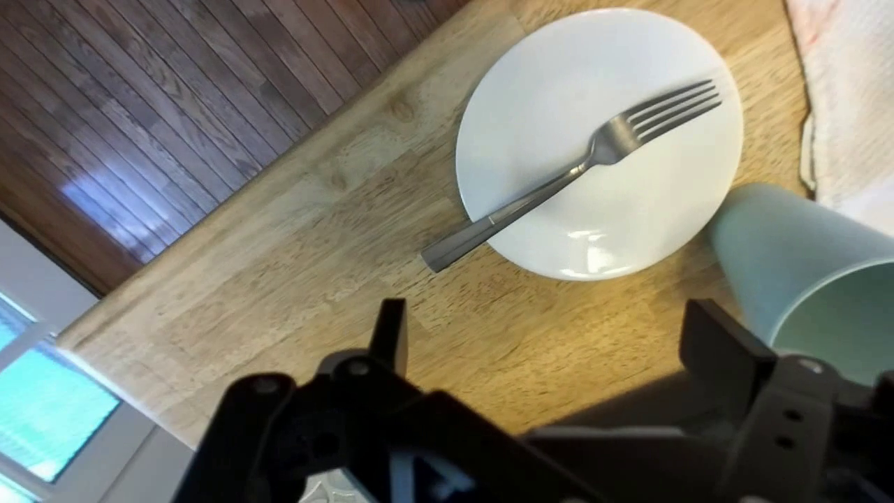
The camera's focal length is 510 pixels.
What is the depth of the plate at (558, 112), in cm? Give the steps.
True span ≈ 17.0 cm
Edge pixels: (541, 28), (658, 261)
Span in pixels = sqrt((658 - 541)^2 + (261 - 28)^2) = 261 px
Distance from the camera = focal length * true span / span in pixels = 510 * 17.0 / 261 = 33.2 cm
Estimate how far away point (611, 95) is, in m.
0.31
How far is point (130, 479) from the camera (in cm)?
144.5
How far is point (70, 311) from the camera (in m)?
1.57
